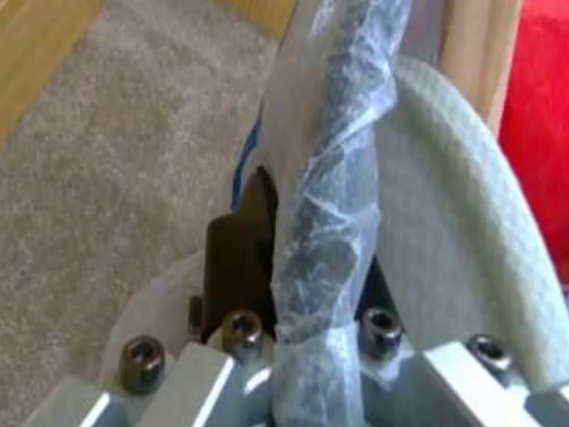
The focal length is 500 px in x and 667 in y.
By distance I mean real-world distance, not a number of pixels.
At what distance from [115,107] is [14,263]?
0.130 meters

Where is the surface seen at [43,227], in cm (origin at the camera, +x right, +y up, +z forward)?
(-18.1, -0.8, 35.7)

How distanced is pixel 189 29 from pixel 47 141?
0.159 meters

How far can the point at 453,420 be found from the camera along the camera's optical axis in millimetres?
84

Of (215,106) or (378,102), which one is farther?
(215,106)

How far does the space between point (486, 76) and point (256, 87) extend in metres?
0.356

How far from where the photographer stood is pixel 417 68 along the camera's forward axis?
127 millimetres

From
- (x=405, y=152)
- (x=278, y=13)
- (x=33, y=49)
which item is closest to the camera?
(x=405, y=152)

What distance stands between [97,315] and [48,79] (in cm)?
16.4

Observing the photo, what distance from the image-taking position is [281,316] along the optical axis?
10.5cm

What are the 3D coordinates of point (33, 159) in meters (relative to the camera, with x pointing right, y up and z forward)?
(-0.199, 0.032, 0.374)

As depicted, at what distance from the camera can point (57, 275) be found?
34.7cm

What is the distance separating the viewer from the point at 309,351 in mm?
99

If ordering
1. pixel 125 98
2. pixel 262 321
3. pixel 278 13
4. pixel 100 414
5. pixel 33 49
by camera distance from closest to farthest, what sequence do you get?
1. pixel 100 414
2. pixel 262 321
3. pixel 33 49
4. pixel 125 98
5. pixel 278 13

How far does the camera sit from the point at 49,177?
0.373 m

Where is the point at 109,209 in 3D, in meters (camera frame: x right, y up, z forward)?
(-0.138, 0.002, 0.379)

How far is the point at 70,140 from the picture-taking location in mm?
389

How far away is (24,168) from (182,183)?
4.90 inches

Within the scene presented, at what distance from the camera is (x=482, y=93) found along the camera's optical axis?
128 mm

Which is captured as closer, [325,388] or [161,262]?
[325,388]

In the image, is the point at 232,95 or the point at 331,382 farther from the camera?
the point at 232,95

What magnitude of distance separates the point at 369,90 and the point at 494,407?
0.056m

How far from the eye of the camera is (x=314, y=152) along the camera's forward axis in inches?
4.30
